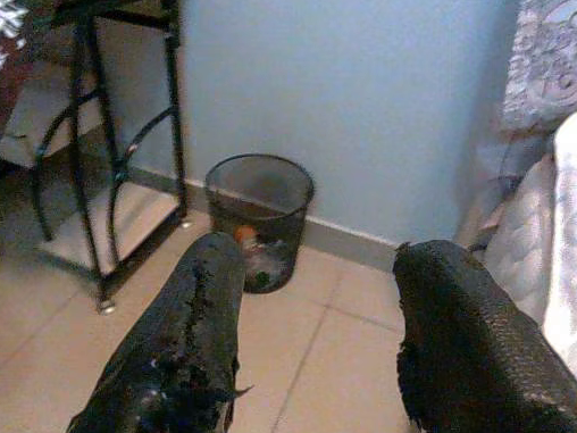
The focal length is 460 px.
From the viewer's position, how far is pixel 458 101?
87.2 centimetres

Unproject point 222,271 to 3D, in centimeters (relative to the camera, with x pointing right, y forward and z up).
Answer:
(-1.2, 8.1, -1.0)

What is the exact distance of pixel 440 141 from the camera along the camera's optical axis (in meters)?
0.925

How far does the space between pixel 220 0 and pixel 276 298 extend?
0.660 meters

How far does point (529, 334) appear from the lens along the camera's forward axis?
6.6 cm

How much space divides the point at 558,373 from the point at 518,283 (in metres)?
0.567

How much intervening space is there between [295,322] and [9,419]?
0.581 meters

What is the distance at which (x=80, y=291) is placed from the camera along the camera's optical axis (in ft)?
3.505

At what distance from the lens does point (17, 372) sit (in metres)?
0.905

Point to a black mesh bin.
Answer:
(258,216)

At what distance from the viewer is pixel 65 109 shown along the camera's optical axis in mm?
1022

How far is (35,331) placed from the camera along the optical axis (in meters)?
0.975

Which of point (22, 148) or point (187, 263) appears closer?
point (187, 263)

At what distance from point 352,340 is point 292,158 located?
432 millimetres

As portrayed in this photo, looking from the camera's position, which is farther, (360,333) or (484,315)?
(360,333)

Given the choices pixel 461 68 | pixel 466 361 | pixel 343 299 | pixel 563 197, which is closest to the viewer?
pixel 466 361

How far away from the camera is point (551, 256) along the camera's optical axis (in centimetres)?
51.2

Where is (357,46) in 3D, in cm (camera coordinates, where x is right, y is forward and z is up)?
(13.2, 88.9, 32.8)
